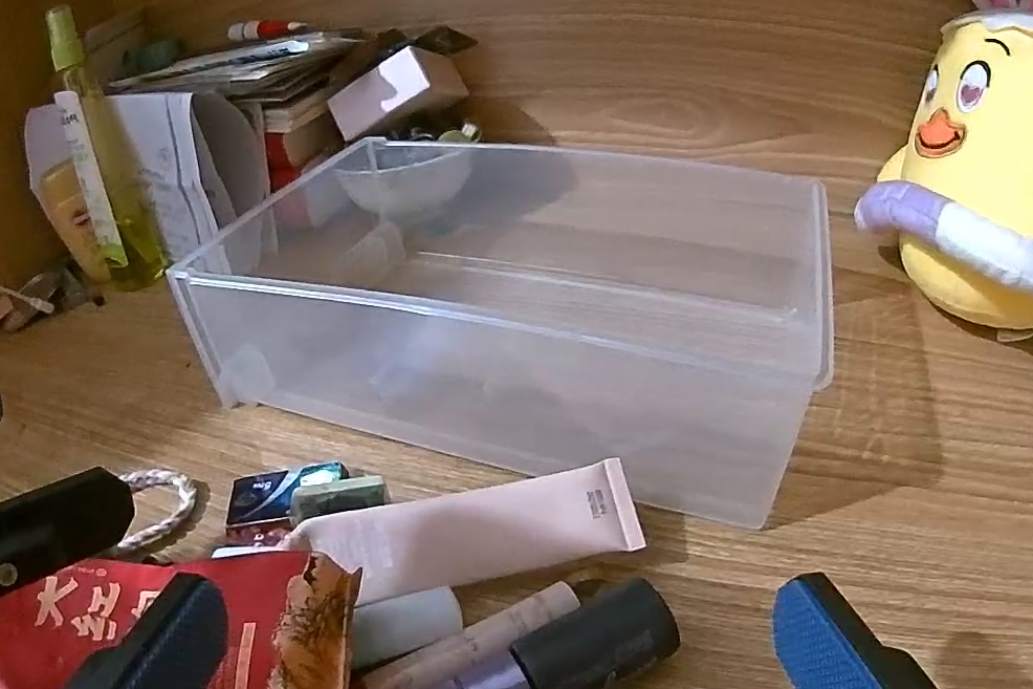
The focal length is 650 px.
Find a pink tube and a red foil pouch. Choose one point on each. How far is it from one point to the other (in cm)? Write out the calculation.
Pink tube: pixel (480, 522), depth ≈ 20.8 cm
Red foil pouch: pixel (260, 648), depth ≈ 15.2 cm
Offset across the image ≈ 6.1 cm
Depth offset = 20.8 - 15.2 = 5.6 cm
Total distance = sqrt(offset across the image^2 + depth offset^2) = sqrt(6.1^2 + 5.6^2) = 8.3 cm
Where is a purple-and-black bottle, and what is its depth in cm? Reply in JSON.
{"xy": [522, 680], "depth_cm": 16.1}
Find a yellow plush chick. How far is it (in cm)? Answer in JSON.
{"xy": [1014, 187], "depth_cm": 21.5}
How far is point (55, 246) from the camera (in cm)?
46.9
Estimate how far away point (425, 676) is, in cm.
17.3
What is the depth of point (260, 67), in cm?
34.2
